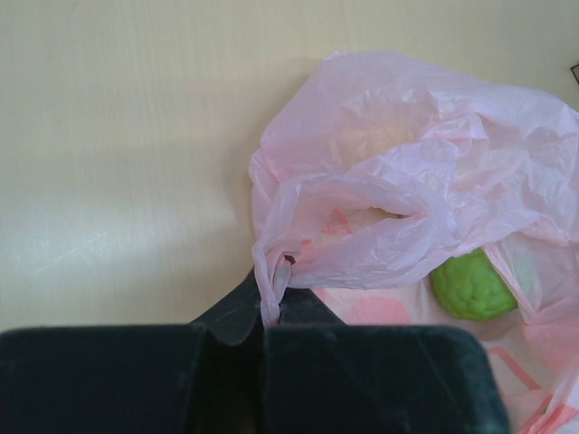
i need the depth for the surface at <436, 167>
About 191 millimeters
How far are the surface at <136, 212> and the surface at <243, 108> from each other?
About 121 millimeters
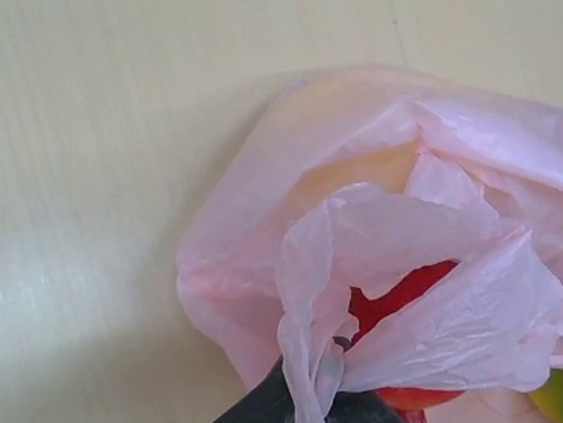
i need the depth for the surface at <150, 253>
About 263 millimeters
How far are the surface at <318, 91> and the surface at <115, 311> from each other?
About 131 millimeters
